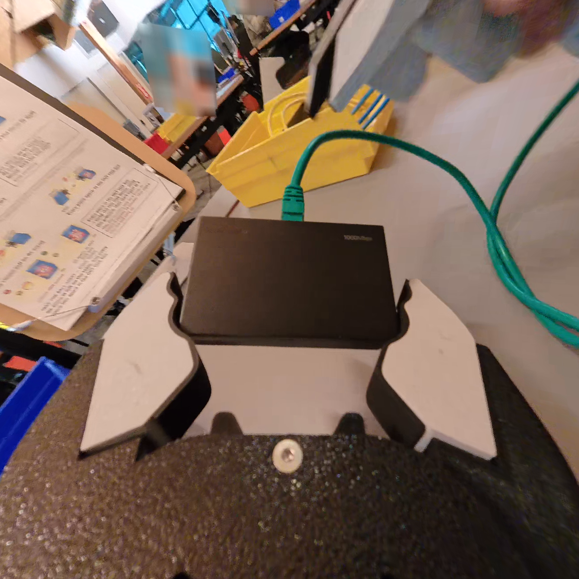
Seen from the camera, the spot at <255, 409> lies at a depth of 23.3 centimeters.
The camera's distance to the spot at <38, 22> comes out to 463.0 centimeters.
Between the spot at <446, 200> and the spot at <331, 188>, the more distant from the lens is the spot at <331, 188>.
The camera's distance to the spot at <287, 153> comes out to 35.9 centimeters.
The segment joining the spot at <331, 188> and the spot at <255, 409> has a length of 32.8 centimeters.
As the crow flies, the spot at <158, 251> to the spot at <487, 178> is 217.5 centimeters.
